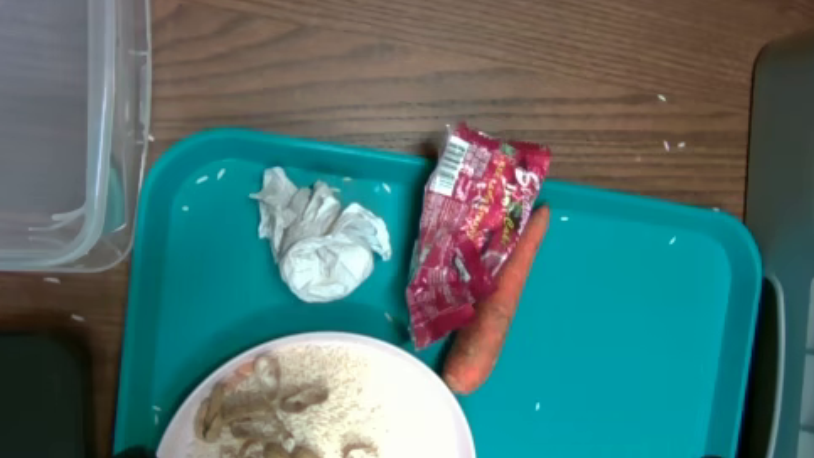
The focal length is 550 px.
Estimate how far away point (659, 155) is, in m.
0.387
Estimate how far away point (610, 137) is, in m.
0.375
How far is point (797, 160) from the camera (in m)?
0.371
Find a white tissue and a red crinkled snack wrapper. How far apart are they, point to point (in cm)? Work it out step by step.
White tissue: at (326, 238), depth ~ 29.8 cm
Red crinkled snack wrapper: at (482, 189), depth ~ 31.9 cm
Gap across the image ~ 9.2 cm
Depth gap = 31.9 - 29.8 = 2.1 cm
Total distance = sqrt(gap across the image**2 + depth gap**2) = sqrt(9.2**2 + 2.1**2) = 9.4 cm
